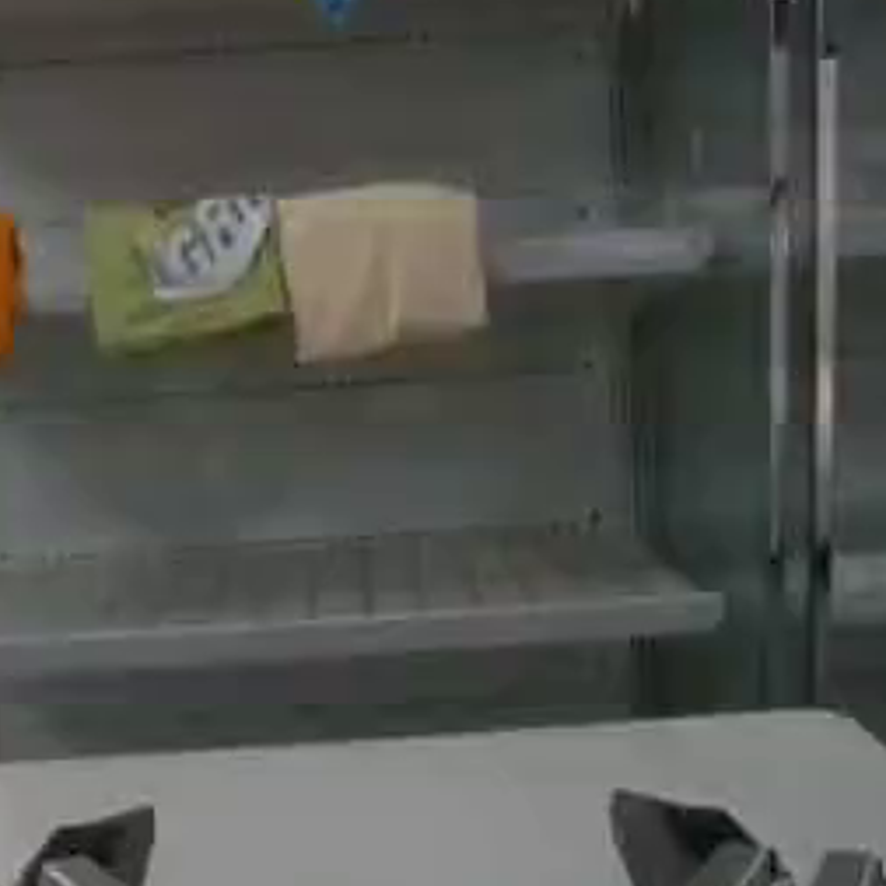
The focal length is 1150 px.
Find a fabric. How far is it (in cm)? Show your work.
Location: (183, 260)
Edges: (93, 282), (278, 266)
Apparent span = sqrt((278 - 93)^2 + (282 - 266)^2) = 186 px
Real span: about 17.8 cm
Distance = focal length * real span / apparent span = 1150 * 17.8 / 186 = 110.1 cm
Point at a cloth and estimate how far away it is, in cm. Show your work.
Location: (376, 243)
Edges: (290, 283), (480, 254)
Apparent span = sqrt((480 - 290)^2 + (283 - 254)^2) = 192 px
Real span: about 18.6 cm
Distance = focal length * real span / apparent span = 1150 * 18.6 / 192 = 111.4 cm
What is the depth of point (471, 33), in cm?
144.3
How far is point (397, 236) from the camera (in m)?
1.099
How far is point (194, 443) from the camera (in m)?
1.498
